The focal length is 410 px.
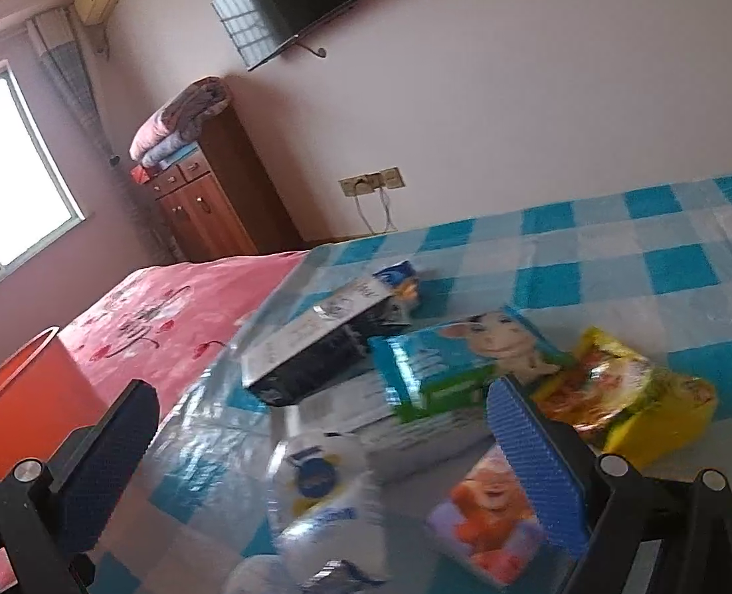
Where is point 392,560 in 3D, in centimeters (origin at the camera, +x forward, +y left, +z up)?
(17.4, -1.6, -13.2)

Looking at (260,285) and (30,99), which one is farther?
(30,99)

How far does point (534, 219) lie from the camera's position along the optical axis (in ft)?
1.28

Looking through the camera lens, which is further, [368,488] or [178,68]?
[178,68]

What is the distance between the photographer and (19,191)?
1993mm

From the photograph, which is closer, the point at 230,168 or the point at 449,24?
the point at 449,24

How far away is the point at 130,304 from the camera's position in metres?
1.22

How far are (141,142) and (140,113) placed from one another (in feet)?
2.67

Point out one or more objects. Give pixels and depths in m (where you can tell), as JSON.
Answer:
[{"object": "green packet", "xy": [456, 367], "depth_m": 0.216}, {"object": "yellow wrapper", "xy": [629, 393], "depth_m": 0.158}, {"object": "crushed clear bottle", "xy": [323, 500]}, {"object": "small purple carton", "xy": [483, 519], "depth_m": 0.152}, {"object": "black-and-silver box", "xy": [316, 352], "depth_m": 0.298}]

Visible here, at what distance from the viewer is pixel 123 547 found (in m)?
0.22

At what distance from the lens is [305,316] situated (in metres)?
0.33

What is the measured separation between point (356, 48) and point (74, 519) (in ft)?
5.43

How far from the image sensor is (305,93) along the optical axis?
5.415 ft

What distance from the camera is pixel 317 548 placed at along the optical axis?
151mm

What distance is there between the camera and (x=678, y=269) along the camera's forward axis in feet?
0.79

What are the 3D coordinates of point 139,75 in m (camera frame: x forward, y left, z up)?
(2.165, 1.510, 1.489)

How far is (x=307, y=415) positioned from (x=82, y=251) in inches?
110.25

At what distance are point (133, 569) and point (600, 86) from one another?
147.7 cm
